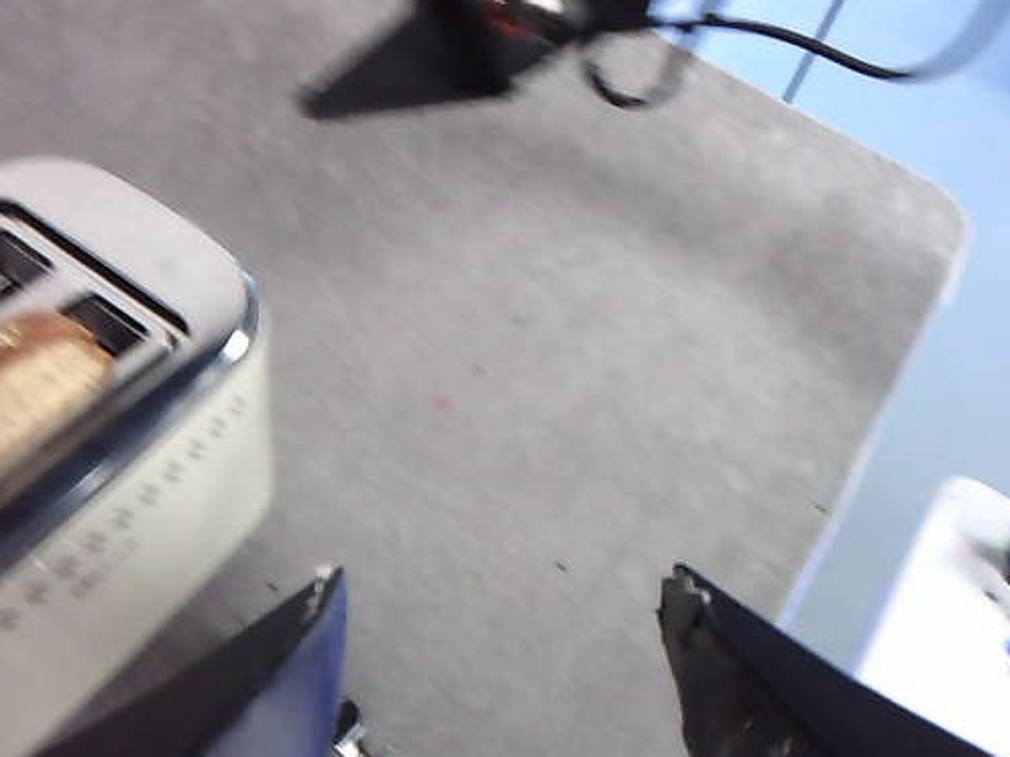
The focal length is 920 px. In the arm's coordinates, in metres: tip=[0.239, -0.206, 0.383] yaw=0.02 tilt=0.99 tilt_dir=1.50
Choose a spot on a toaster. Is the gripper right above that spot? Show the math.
Toaster: at (47, 513)
Where the gripper would land: below the picture
Offset right in the picture ≈ -0.141 m
Offset up in the picture ≈ 0.110 m
Picture right, in the arm's axes = (cos(yaw), sin(yaw)) = (cos(0.02), sin(0.02)) = (1.000, 0.020)
Picture up, in the arm's axes = (-sin(yaw), cos(yaw)) = (-0.020, 1.000)
Move = offset right * picture right + offset up * picture up = -0.141 * (1.000, 0.020) + 0.110 * (-0.020, 1.000) = (-0.143, 0.107) m
Target = tip + move = (0.239, -0.206) + (-0.143, 0.107) = (0.096, -0.099) m
Length of the move = sqrt((-0.143)^2 + 0.107^2) = 0.179 m
Lined up (within 0.02 m)? 0.179 >= 0.02, so no
